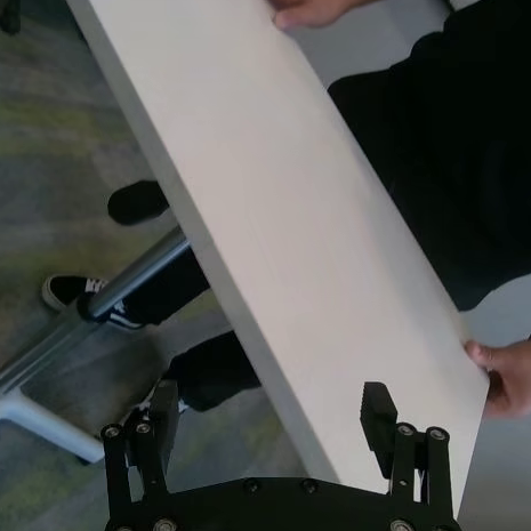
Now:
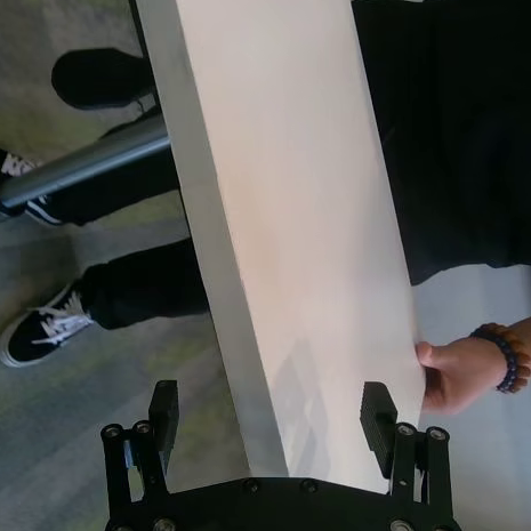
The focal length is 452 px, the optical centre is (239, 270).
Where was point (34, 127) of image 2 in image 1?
[103, 251]
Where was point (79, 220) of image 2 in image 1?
[155, 320]
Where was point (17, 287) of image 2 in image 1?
[117, 390]
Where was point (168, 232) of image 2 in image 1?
hidden
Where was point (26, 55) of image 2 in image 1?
[85, 197]
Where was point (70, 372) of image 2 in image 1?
[178, 459]
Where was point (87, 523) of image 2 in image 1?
out of view
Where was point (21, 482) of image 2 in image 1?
out of view
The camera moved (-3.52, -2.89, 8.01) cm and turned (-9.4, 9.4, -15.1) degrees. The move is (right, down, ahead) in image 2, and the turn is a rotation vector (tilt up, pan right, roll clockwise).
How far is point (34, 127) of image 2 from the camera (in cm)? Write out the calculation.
Match in image 1: (103, 251)
Lens distortion: small
Corrected for the turn = (103, 251) rotated by (9.4, -9.4, 15.1) degrees = (34, 124)
Shift in y = 124 - 127 = -3 px, too small to triangulate
Estimated depth ≈ 106.7 cm
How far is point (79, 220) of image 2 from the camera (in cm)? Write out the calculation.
Match in image 1: (155, 320)
Lens distortion: small
Corrected for the turn = (155, 320) rotated by (9.4, -9.4, 15.1) degrees = (75, 212)
Shift in y = 212 - 220 = -8 px, too small to triangulate
Estimated depth ≈ 97.5 cm
